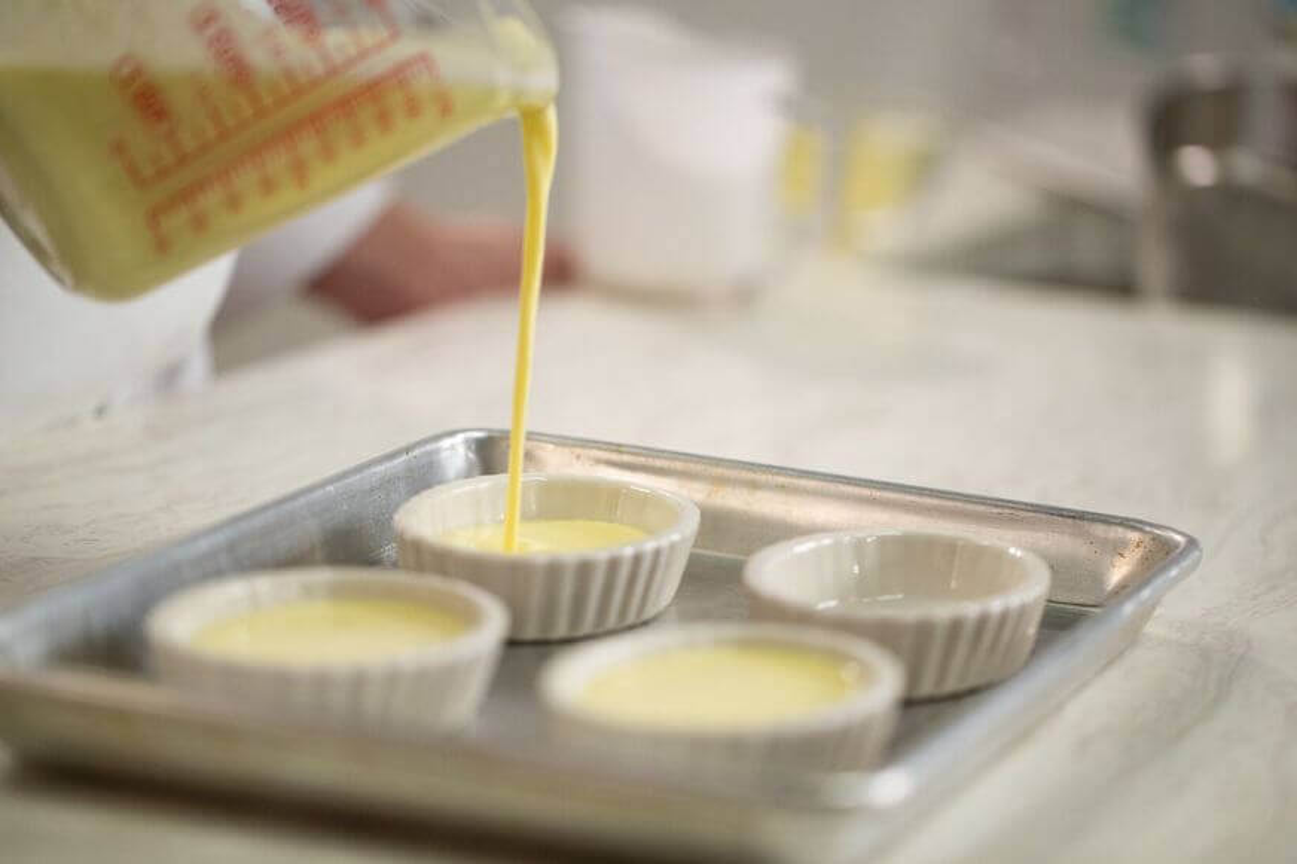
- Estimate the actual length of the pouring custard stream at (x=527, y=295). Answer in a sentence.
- In the real world, the longest dimension of the pouring custard stream at (x=527, y=295) is about 14.5 cm.
